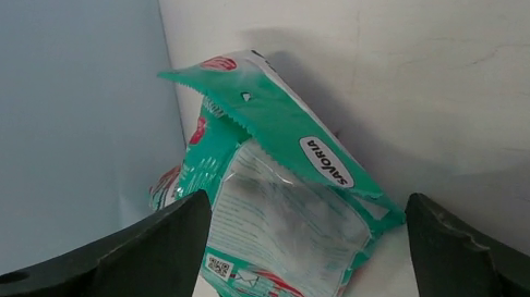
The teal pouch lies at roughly 15 centimetres from the camera.
